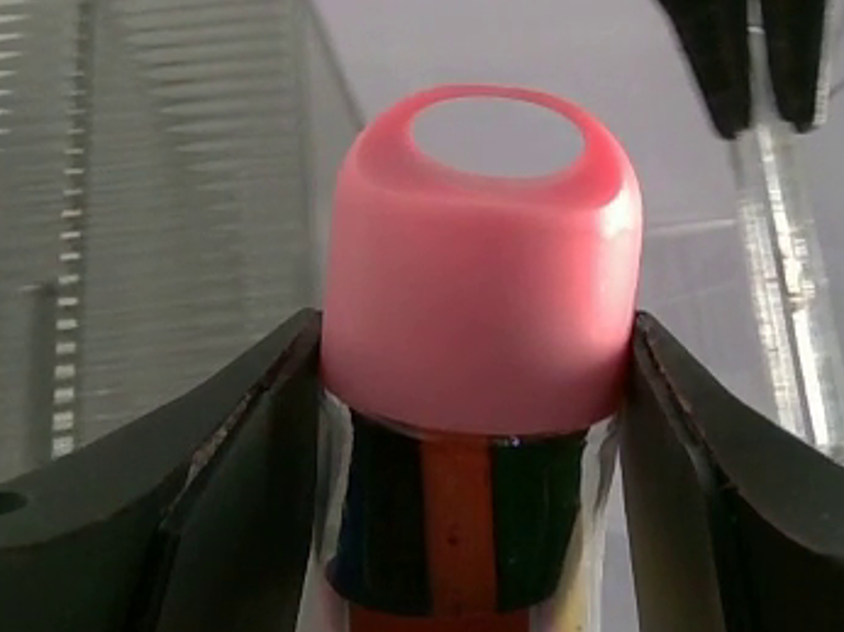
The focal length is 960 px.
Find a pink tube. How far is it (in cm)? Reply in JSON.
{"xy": [484, 259], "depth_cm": 10.8}
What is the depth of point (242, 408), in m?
0.104
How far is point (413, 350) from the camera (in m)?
0.111
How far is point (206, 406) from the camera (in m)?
0.104
